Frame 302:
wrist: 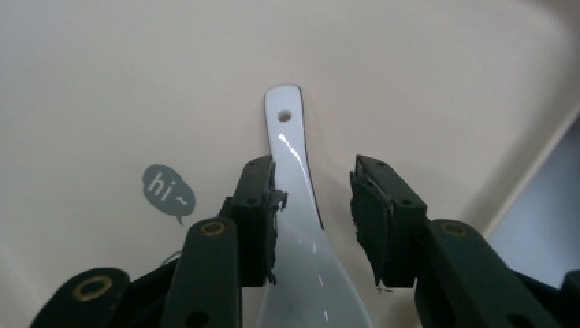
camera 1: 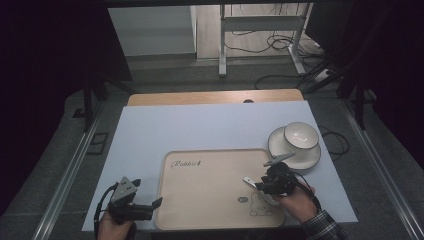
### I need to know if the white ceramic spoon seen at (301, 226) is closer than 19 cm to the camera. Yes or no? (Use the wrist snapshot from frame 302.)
Yes

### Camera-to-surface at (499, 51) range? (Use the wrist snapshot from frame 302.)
13.5 cm

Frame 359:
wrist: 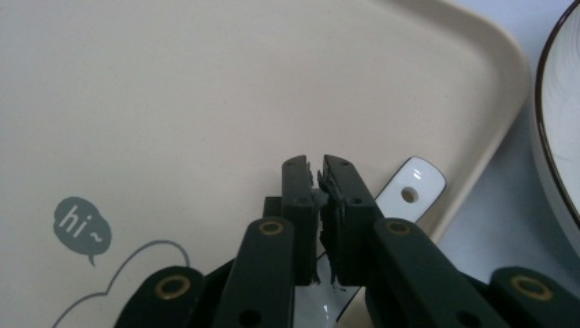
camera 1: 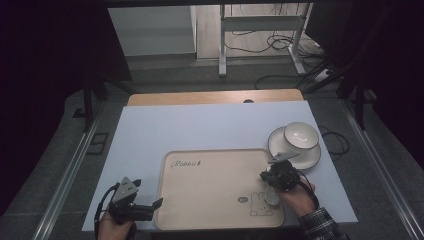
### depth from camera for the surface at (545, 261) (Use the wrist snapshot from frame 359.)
11.0 cm

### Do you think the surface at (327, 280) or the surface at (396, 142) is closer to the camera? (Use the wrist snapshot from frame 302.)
The surface at (327, 280)

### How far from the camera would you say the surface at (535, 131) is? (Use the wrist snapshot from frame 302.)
12.1 cm

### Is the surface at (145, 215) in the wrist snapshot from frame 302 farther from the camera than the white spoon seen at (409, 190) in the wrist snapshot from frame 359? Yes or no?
Yes

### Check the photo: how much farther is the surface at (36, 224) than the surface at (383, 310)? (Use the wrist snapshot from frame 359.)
6.3 cm

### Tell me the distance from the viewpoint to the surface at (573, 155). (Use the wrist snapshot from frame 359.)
11.4 cm

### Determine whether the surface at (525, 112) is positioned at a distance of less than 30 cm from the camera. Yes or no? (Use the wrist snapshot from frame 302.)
Yes

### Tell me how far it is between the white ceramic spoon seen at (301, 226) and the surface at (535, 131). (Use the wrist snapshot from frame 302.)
10.5 cm

